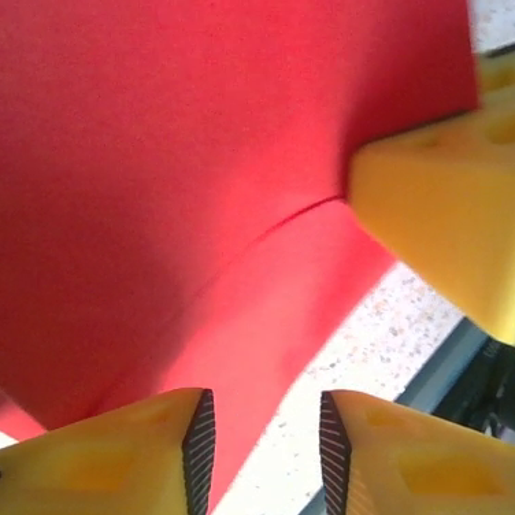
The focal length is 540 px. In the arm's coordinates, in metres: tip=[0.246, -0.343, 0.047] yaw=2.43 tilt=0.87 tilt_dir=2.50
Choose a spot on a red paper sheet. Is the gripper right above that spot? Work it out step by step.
Red paper sheet: pixel (93, 92)
Going straight down, the gripper lands at: (183, 360)
Error right in the picture ≈ -0.014 m
Error up in the picture ≈ 0.056 m
Picture right, in the arm's axes = (cos(yaw), sin(yaw)) = (cos(2.43), sin(2.43)) = (-0.757, 0.653)
Picture up, in the arm's axes = (-sin(yaw), cos(yaw)) = (-0.653, -0.757)
Move = error right × picture right + error up × picture up = -0.014 × (-0.757, 0.653) + 0.056 × (-0.653, -0.757) = (-0.026, -0.052) m
Target = tip + move = (0.246, -0.343) + (-0.026, -0.052) = (0.220, -0.395) m
Distance to move = √((-0.026)² + (-0.052)²) = 0.058 m
Lined up (within 0.02 m)? 0.058 ≥ 0.02, so no
